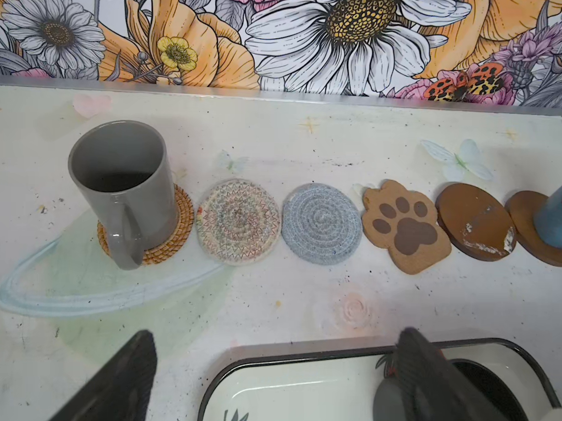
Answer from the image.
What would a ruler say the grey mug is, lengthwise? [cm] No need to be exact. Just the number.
13
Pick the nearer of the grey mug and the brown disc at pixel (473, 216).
grey mug
